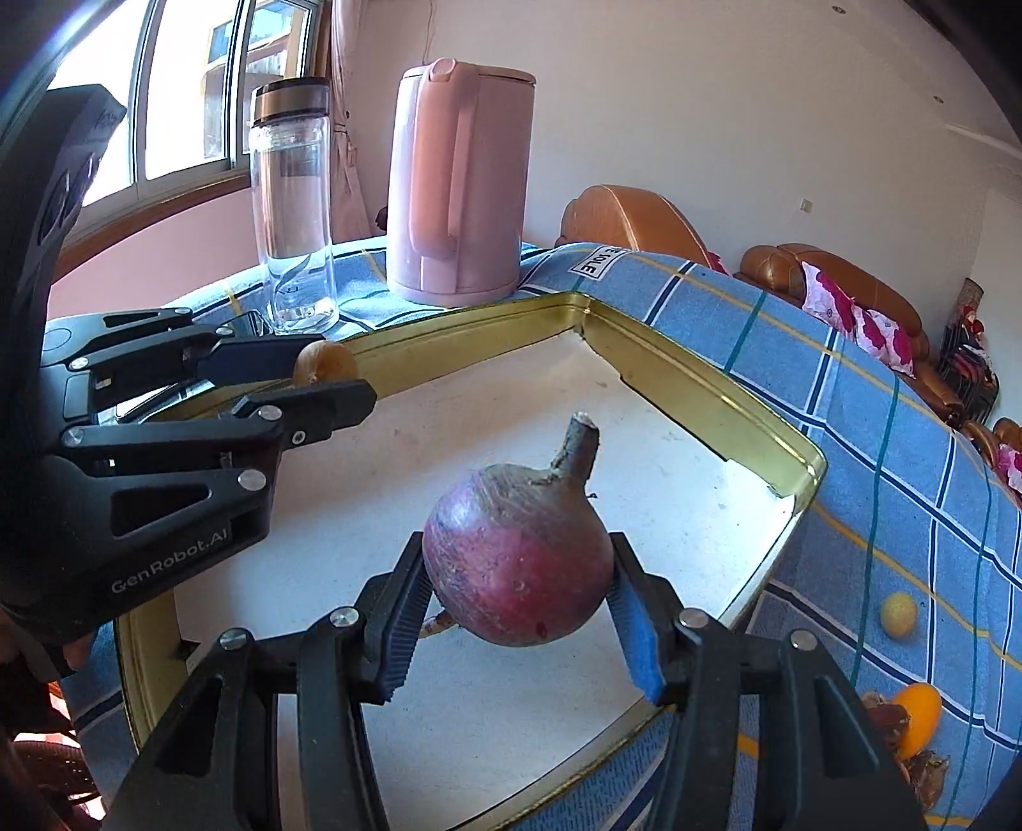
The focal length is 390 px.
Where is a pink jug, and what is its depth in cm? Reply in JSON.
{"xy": [463, 125], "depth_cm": 20.4}
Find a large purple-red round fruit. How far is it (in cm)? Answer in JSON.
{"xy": [516, 546], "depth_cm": 8.5}
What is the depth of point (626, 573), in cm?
9.1
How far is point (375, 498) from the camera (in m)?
0.17
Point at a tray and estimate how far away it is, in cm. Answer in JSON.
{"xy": [739, 436], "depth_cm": 19.4}
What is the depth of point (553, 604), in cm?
8.3
